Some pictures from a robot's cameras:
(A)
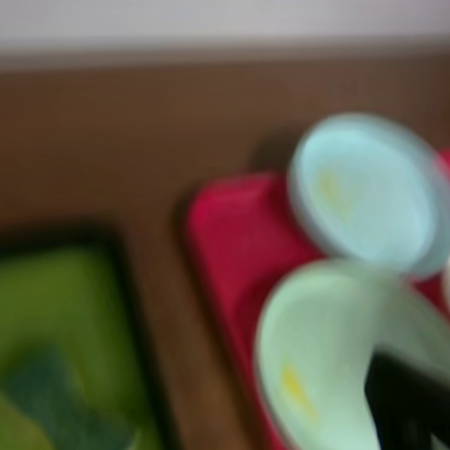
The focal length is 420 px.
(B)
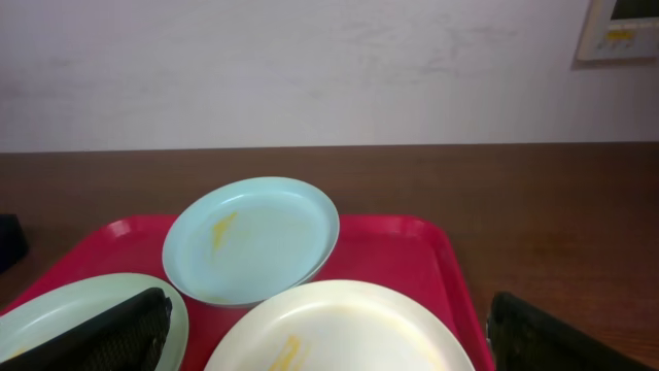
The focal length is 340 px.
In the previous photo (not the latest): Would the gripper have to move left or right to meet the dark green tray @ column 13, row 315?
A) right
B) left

B

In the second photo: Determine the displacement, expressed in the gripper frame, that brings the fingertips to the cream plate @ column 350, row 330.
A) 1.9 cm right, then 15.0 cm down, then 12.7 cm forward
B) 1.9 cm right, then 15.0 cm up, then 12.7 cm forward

A

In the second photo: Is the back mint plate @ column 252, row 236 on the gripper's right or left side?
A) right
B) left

B

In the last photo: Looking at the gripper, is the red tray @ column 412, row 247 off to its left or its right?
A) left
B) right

B

